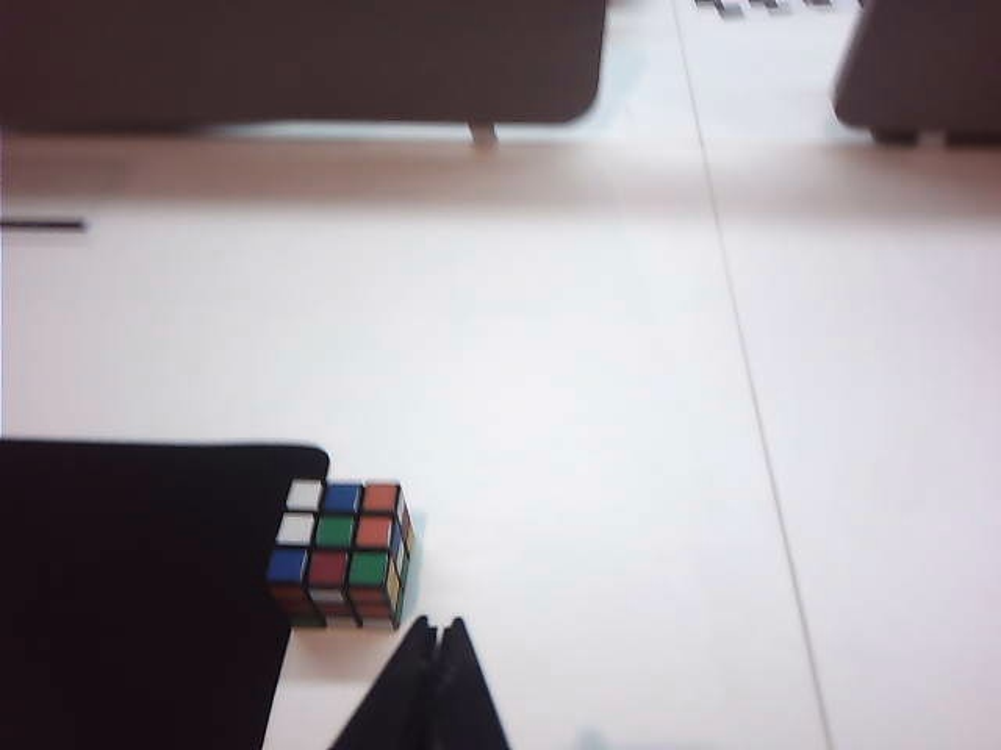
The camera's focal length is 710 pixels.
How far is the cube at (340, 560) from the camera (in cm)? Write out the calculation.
Actual size: about 7.2 cm
Opposite edges: (338, 625), (343, 483)
Apparent size = sqrt((343 - 338)^2 + (625 - 483)^2) = 142 px
Distance from the camera = focal length * actual size / apparent size = 710 * 7.2 / 142 = 36.0 cm
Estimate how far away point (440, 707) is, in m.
0.083
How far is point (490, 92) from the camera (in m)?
0.604
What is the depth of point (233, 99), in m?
0.621
